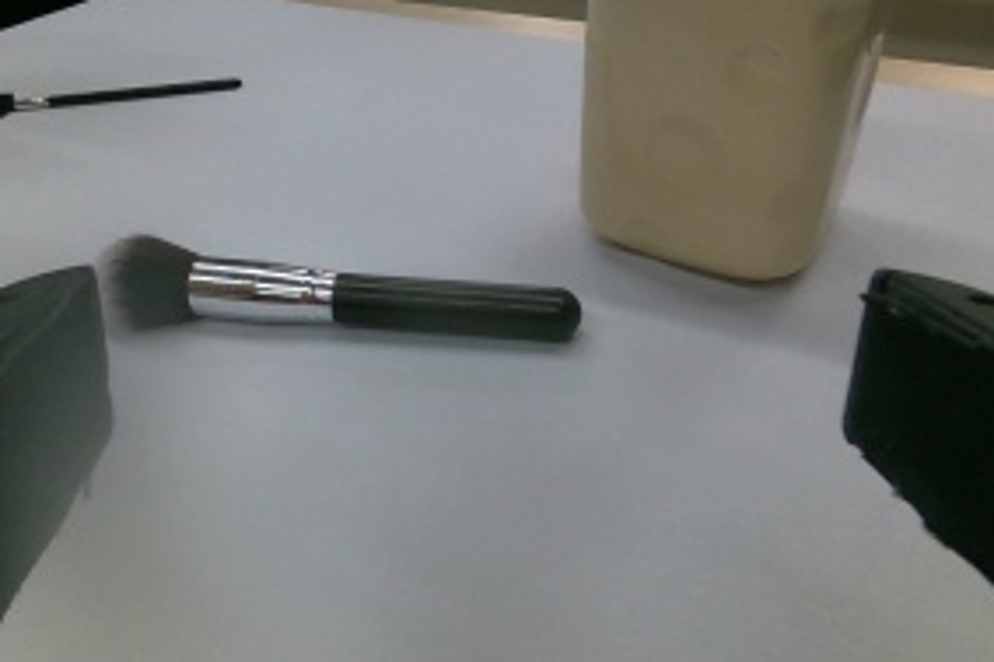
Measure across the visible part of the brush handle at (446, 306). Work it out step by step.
Physical size ≈ 7.8 cm
Opposite edges: (333, 298), (577, 316)
Apparent size = √((577 − 333)² + (316 − 298)²) = 245 px
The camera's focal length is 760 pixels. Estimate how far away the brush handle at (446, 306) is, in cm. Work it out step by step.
Depth = focal length × physical size / apparent size = 760 × 7.8 / 245 = 24.2 cm
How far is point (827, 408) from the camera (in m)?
0.209
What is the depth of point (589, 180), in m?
0.272
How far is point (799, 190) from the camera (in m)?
0.231
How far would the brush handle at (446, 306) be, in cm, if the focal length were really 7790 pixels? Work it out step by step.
Depth = focal length × physical size / apparent size = 7790 × 7.8 / 245 = 248.0 cm
